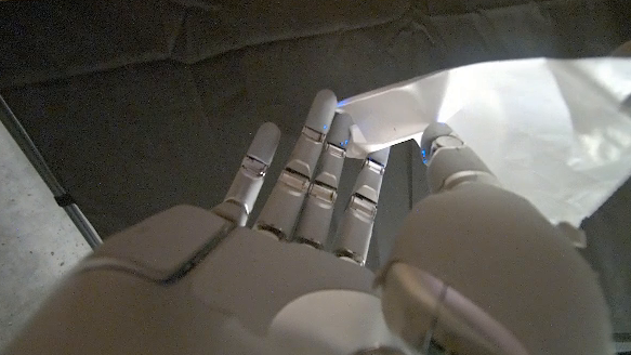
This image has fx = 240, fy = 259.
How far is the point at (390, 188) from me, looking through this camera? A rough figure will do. ~50 cm.
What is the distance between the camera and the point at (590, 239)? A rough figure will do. ~50 cm.
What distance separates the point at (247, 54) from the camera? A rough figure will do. ~42 cm.
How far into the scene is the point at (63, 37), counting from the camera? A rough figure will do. ~44 cm.
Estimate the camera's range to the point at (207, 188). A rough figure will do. ~53 cm.
